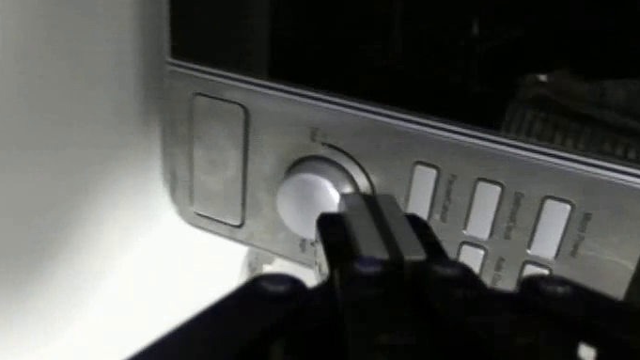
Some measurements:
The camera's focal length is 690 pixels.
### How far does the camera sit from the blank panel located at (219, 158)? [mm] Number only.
270

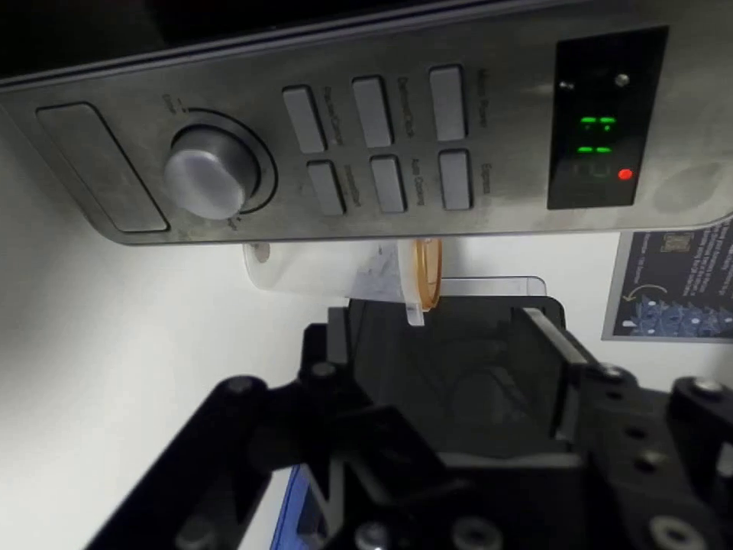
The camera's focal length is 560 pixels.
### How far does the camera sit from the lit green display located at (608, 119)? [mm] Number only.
149

